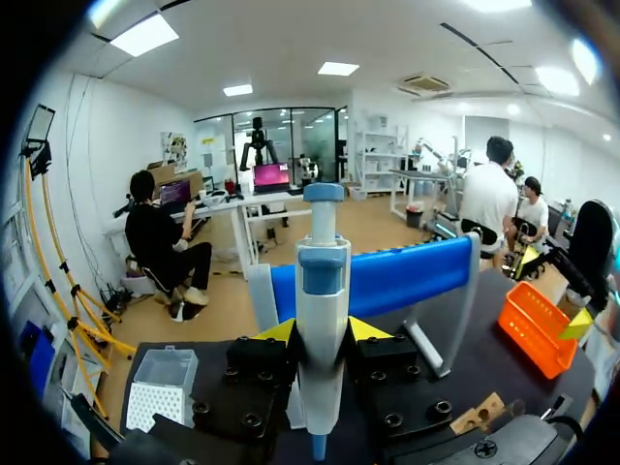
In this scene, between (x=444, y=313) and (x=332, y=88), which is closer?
(x=444, y=313)

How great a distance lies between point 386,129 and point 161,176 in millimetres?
4703

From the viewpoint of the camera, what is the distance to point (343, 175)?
18.361ft

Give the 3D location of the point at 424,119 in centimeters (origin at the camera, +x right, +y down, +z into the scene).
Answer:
(275.1, -321.9, 417.6)

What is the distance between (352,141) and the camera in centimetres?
433.8

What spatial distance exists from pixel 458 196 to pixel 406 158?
2433mm

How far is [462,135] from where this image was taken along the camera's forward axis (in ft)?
14.672

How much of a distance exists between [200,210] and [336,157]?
16.062ft

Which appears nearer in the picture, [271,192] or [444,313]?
[444,313]

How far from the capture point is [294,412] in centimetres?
21.7

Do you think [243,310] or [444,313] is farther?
[243,310]

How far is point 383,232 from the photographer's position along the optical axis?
8.965ft

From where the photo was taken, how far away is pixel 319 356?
3.48 inches

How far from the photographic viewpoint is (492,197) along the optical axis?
1.016 m

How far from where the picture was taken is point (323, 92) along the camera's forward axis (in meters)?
4.117

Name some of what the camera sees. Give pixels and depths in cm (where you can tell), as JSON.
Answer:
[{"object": "tip box", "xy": [160, 388]}, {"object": "pipette", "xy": [322, 272], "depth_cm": 8.1}]

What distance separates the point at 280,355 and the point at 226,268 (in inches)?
86.22

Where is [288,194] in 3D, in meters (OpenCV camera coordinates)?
(-0.265, -0.404, 1.684)
